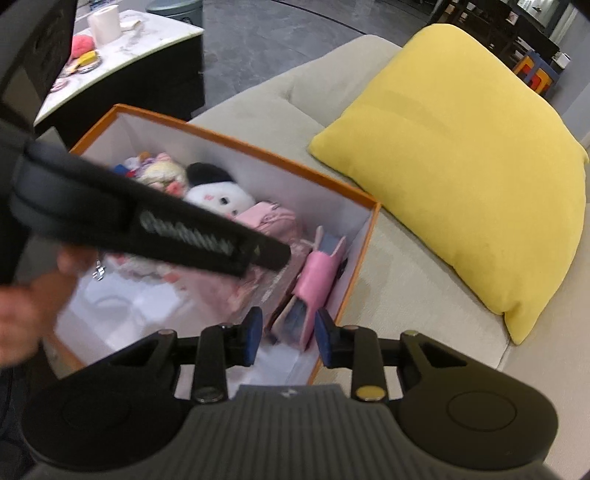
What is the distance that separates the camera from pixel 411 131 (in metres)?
0.265

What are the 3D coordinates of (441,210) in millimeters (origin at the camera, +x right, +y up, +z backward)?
(157, 37, -259)

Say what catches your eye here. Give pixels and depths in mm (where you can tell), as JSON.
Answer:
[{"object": "pink wallet", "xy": [318, 277]}, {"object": "marble-topped table", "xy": [125, 44], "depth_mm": 483}, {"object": "paper roll", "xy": [105, 22]}, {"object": "box", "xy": [236, 142]}]

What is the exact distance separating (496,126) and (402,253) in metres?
0.194

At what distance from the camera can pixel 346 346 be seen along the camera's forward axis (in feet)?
0.300

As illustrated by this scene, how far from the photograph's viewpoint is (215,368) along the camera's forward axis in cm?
6.7

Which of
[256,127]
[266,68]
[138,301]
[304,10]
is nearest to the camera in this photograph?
[138,301]

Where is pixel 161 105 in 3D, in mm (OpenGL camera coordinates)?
(-377, 414, -685)

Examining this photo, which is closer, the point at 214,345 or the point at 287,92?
the point at 214,345

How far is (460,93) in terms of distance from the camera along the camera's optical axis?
0.248 m

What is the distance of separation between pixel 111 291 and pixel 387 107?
354 mm

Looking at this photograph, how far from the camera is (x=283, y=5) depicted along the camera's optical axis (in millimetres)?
1698

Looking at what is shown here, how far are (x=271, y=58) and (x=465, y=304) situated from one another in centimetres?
144.9

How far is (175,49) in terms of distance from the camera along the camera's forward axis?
1.792ft

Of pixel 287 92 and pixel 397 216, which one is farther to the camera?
pixel 287 92

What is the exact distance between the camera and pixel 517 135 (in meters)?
0.226

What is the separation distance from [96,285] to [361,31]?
2.245 m

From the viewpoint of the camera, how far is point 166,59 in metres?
0.554
